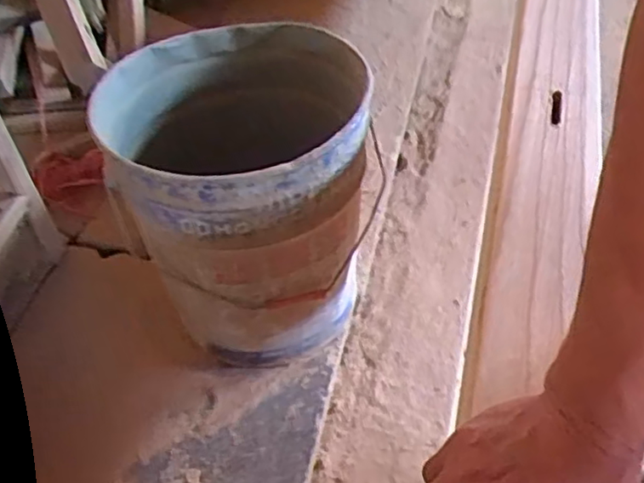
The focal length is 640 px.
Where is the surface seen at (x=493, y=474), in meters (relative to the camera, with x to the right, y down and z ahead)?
(0.096, 0.131, 0.359)

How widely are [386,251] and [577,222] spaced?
572 mm

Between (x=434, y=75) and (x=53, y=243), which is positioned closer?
(x=53, y=243)

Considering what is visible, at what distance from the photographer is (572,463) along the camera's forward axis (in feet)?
1.15

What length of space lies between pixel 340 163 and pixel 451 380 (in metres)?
0.43

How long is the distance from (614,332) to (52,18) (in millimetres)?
1166

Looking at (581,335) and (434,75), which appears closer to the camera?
(581,335)

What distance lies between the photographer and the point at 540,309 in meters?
0.47

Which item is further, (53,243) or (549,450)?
(53,243)

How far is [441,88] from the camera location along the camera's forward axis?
140.1 centimetres

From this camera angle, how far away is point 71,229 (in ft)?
3.40

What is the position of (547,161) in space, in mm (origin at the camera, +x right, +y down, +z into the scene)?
(202, -71, 574)

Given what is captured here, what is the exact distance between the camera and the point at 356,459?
0.86 metres

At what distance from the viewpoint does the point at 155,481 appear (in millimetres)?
779

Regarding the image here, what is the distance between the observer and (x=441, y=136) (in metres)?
1.27

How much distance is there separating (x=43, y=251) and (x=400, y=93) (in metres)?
0.71

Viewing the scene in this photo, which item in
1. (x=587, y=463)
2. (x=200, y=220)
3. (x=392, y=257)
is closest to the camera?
(x=587, y=463)

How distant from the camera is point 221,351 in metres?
0.87

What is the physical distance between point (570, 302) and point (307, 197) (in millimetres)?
285

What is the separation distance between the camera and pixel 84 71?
46.10 inches

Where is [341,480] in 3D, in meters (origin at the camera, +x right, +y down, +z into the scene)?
(0.025, 0.310, 0.831)

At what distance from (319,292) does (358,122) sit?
0.23 metres

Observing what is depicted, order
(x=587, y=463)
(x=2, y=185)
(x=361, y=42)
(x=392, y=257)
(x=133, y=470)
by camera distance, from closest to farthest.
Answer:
(x=587, y=463) → (x=133, y=470) → (x=2, y=185) → (x=392, y=257) → (x=361, y=42)
